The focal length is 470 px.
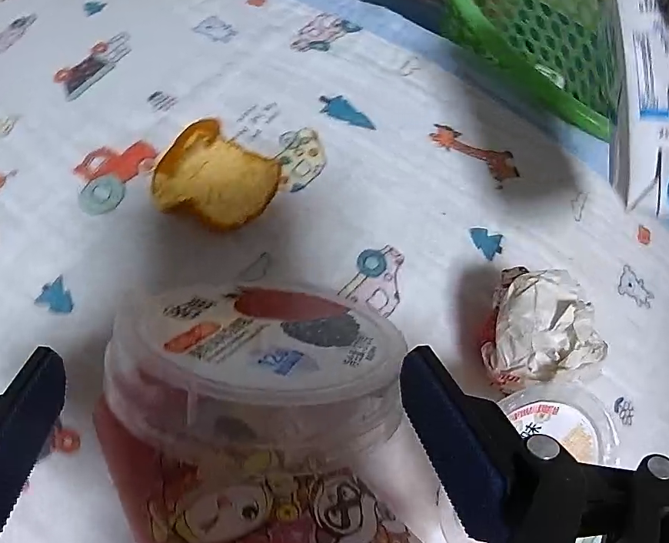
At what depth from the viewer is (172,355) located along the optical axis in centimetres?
11.5

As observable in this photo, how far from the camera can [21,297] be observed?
0.565ft

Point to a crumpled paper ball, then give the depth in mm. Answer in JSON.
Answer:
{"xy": [543, 326], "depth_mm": 151}

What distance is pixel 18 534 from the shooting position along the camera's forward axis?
0.439ft

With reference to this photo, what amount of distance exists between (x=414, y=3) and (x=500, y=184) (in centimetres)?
68.5

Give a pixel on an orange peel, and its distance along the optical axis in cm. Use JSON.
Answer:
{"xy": [216, 180], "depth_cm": 19.3}

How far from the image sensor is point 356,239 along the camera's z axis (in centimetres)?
20.9

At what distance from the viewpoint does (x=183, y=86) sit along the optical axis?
0.761 feet

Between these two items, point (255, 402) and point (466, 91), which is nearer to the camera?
point (255, 402)

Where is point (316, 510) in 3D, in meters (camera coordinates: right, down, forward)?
(-0.002, 0.057, 0.103)

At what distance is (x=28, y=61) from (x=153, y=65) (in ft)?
0.287

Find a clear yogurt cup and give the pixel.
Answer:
(254, 356)

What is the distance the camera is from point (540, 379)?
0.509 ft

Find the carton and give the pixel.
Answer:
[662, 41]

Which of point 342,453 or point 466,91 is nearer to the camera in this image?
point 342,453

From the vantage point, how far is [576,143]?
0.842 feet

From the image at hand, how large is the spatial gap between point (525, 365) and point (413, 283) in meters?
0.065

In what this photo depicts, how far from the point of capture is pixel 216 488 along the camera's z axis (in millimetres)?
102

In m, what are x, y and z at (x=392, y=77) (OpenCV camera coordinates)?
(0.037, -0.109, 0.255)

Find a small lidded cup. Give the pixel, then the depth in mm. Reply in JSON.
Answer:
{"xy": [570, 425], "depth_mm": 146}

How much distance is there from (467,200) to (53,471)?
220 millimetres
